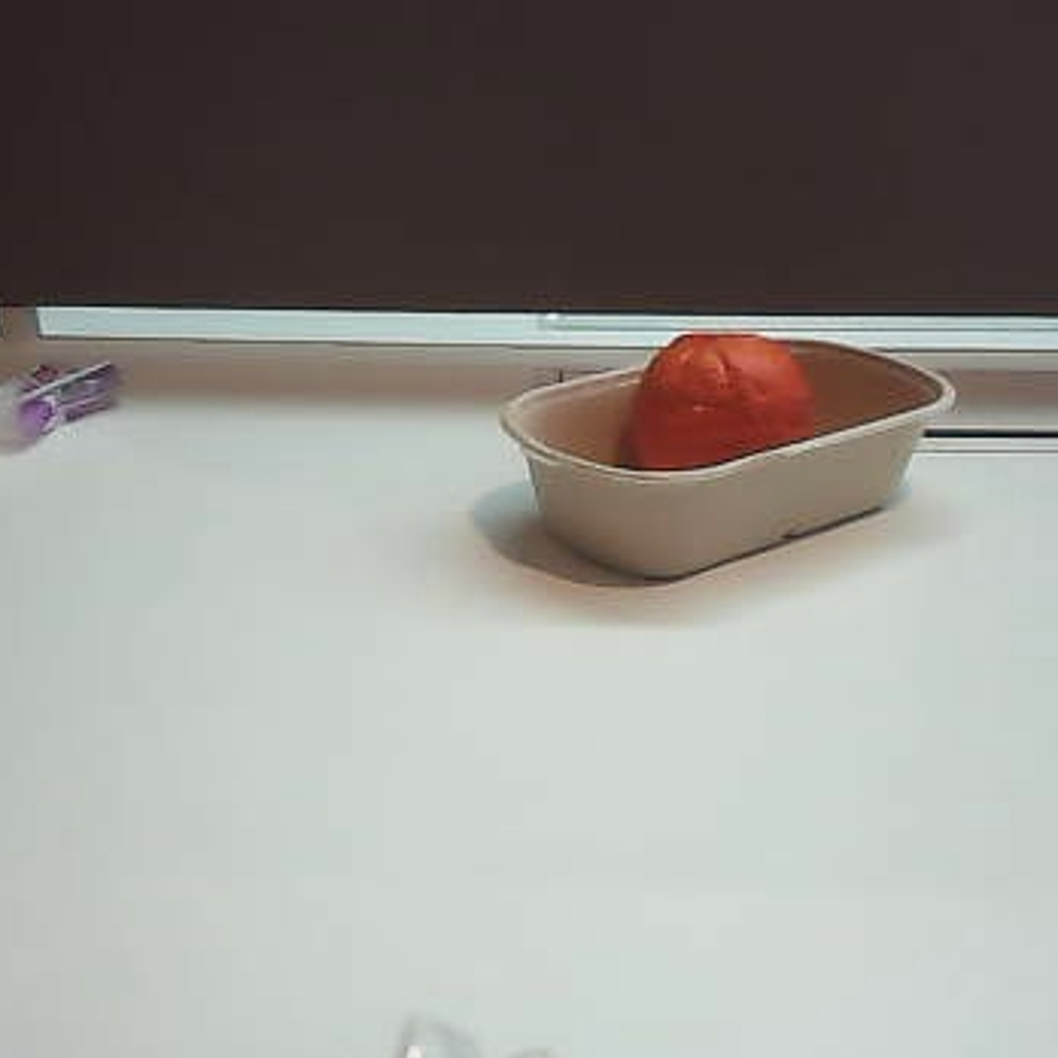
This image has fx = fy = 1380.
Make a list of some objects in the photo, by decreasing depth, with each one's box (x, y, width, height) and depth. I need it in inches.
1. beige oval bowl: [502, 341, 453, 237], 23.7 in
2. orange round fruit: [623, 334, 195, 137], 21.2 in

